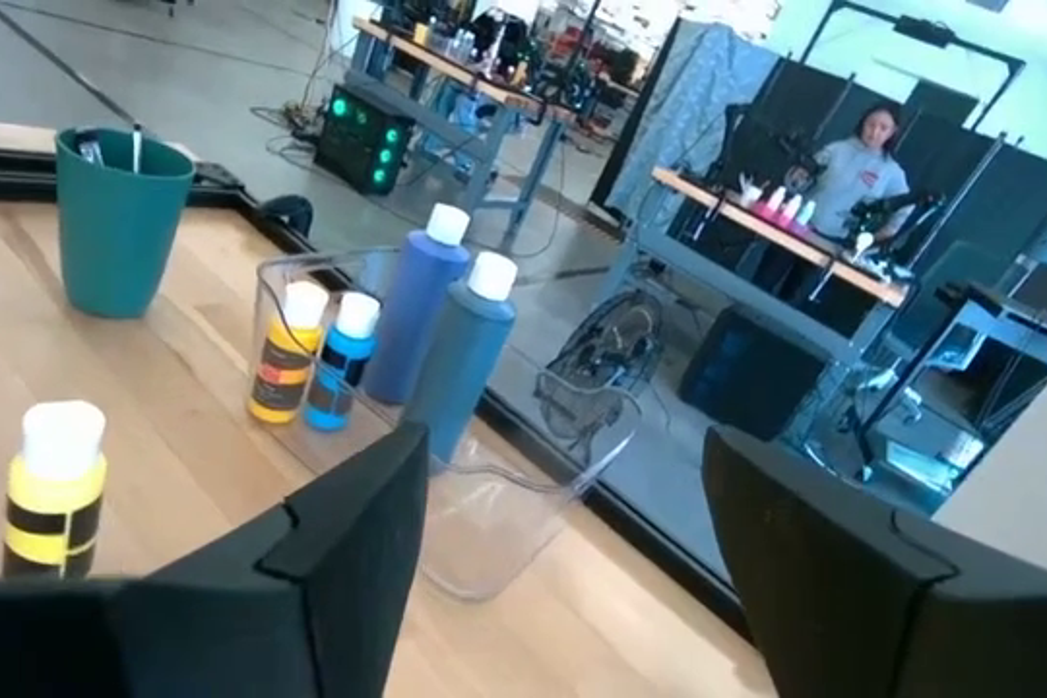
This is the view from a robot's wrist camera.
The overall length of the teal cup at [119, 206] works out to 13.8 centimetres.
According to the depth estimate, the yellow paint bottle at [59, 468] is 24.9 centimetres from the camera.
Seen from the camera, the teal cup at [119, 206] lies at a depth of 42.7 centimetres.
